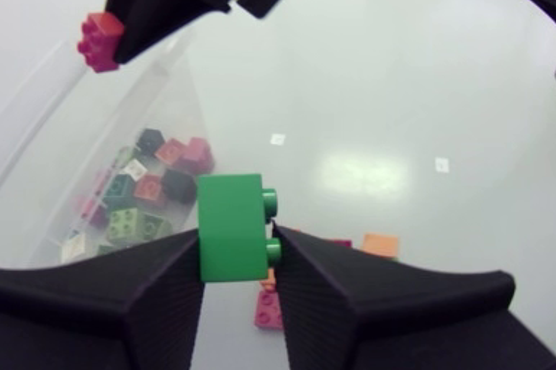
wondering how long the green brick is
I need it in inches. Digits only. Answer: 1.2
Depth to the green brick, please. I need it in inches. Digits only. Answer: 3.5
I'm curious how wide the green brick is. I need it in inches. Digits only. Answer: 0.7
